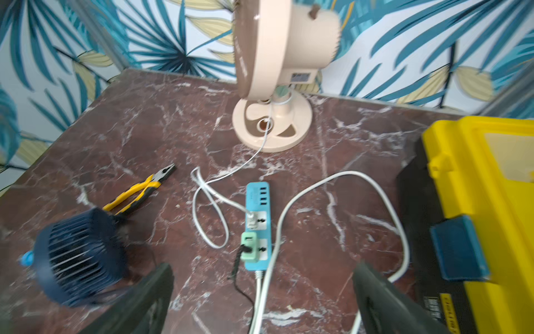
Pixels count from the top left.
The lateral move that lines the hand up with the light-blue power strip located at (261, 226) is 0.3 centimetres left.
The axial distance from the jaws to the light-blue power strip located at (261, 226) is 21.2 centimetres.
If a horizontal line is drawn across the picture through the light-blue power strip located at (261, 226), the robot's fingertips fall below it.
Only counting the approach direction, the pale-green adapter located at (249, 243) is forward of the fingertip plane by 15.9 centimetres.
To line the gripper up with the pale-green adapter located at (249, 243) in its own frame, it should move 2.2 centimetres left and 15.7 centimetres down.
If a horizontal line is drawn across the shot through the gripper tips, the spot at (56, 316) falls below it.
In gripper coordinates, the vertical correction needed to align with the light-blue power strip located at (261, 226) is 17.5 centimetres down.
